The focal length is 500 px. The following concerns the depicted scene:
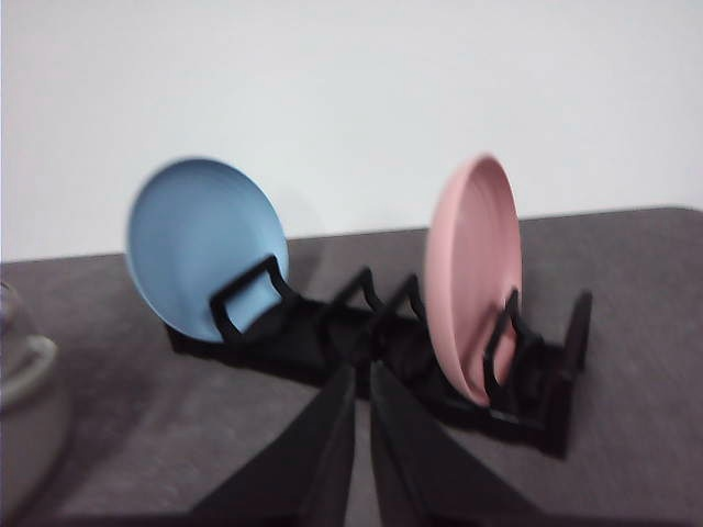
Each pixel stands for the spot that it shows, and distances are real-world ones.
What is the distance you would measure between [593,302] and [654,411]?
0.167 metres

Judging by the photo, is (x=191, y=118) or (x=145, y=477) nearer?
(x=145, y=477)

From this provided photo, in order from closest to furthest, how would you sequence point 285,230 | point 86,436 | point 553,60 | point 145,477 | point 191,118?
point 145,477, point 86,436, point 553,60, point 191,118, point 285,230

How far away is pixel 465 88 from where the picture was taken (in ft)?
2.309

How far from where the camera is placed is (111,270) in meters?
0.758

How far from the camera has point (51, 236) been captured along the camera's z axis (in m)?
0.824

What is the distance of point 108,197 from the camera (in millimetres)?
793

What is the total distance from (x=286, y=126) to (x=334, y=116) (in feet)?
0.240

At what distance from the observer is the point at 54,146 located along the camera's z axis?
0.763 m

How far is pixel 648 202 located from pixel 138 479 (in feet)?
2.509

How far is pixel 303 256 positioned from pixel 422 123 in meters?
0.260

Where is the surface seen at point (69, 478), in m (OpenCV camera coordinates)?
(-0.233, 0.173, 0.398)

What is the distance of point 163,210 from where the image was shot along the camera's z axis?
1.656 ft

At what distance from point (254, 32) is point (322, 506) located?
72.0 cm

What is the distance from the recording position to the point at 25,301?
69.7cm

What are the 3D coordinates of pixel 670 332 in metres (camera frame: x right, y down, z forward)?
(0.303, 0.069, 0.489)

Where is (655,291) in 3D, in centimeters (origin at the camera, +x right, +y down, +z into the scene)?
(32.8, 3.3, 55.7)

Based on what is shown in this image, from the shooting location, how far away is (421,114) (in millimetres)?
720

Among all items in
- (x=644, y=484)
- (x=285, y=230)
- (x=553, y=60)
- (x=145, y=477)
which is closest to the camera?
(x=644, y=484)

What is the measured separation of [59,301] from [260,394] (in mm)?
394

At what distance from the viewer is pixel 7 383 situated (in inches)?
13.16

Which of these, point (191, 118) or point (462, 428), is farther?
point (191, 118)

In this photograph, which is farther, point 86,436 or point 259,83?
point 259,83
